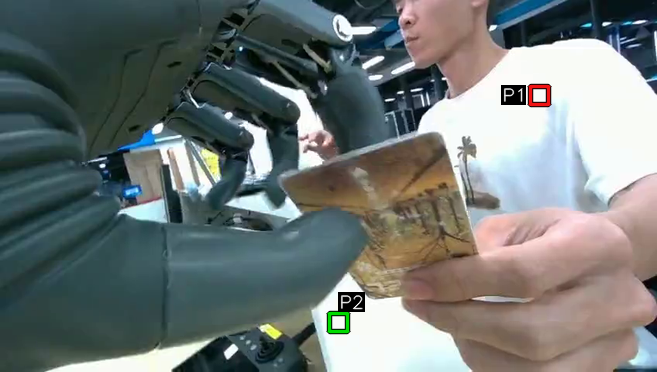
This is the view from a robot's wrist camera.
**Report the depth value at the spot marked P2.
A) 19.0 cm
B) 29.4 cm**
B)

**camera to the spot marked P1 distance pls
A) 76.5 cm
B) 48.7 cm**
B)

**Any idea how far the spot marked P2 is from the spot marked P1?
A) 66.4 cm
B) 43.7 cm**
B)

